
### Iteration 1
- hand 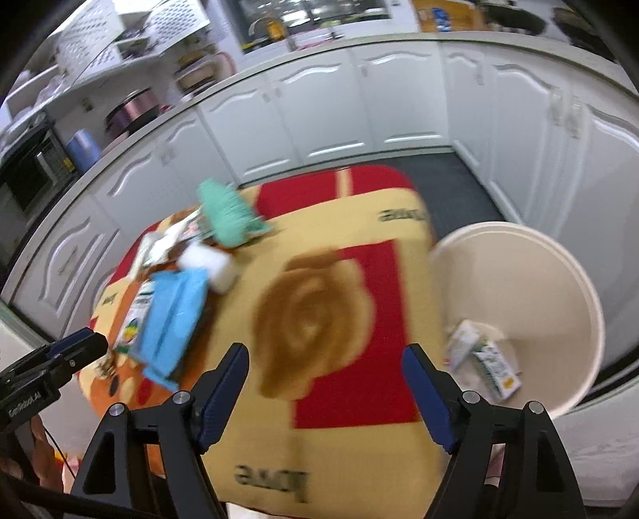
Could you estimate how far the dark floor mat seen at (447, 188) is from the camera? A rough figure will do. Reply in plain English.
The depth at the dark floor mat seen at (447, 188) is 100 cm.

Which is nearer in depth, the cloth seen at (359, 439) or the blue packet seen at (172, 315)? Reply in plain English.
For the cloth seen at (359, 439) versus the blue packet seen at (172, 315), closer to the camera is the cloth.

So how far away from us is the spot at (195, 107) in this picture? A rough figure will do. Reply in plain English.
The camera sees the spot at (195, 107) at a depth of 103 cm.

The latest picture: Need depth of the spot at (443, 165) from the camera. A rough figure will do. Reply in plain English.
Seen from the camera, the spot at (443, 165) lies at a depth of 111 cm.


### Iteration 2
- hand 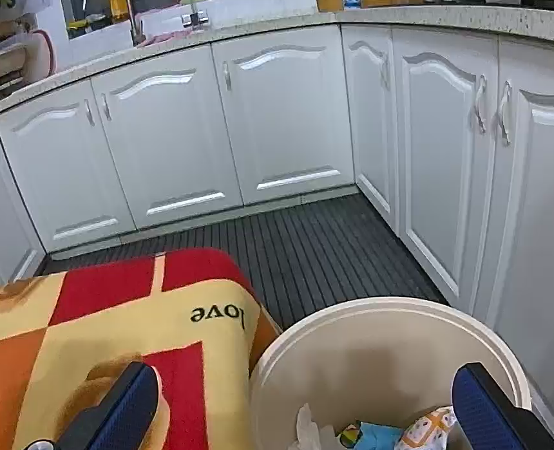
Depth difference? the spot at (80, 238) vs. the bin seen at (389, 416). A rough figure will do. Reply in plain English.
The depth gap between the bin seen at (389, 416) and the farther spot at (80, 238) is 106 cm.

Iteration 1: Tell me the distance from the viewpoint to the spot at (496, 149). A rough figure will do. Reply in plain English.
From the lens, the spot at (496, 149) is about 66 cm away.

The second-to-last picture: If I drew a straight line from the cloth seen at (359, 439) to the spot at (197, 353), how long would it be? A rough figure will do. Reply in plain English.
A straight line from the cloth seen at (359, 439) to the spot at (197, 353) would be 17 cm long.

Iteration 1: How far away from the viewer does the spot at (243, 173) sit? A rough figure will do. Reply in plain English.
The spot at (243, 173) is at a depth of 144 cm.

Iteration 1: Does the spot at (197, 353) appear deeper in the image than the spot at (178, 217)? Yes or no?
No

